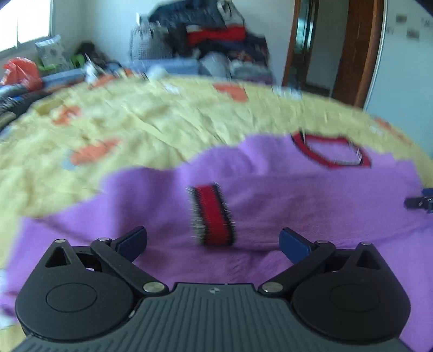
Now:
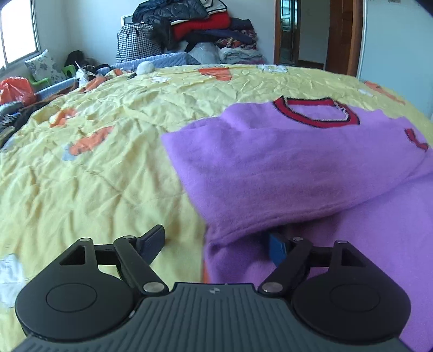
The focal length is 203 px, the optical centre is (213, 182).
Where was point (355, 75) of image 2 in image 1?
[362, 106]
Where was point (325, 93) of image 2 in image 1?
[339, 129]
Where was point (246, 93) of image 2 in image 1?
[263, 120]
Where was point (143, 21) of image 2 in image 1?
[158, 22]
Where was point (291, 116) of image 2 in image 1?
[309, 155]
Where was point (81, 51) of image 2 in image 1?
[92, 43]
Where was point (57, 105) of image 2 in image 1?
[62, 98]
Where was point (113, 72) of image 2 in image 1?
[122, 70]
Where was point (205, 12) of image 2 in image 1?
[222, 22]
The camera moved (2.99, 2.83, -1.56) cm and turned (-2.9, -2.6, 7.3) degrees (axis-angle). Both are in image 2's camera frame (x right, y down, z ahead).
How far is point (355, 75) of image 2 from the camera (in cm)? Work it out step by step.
Same point in image 1: (362, 106)
Lens distortion: too large to triangulate
Depth ≈ 106.2 cm
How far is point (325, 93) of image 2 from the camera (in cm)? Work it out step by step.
Same point in image 1: (339, 129)
Lens distortion: too large to triangulate
Depth ≈ 38.4 cm
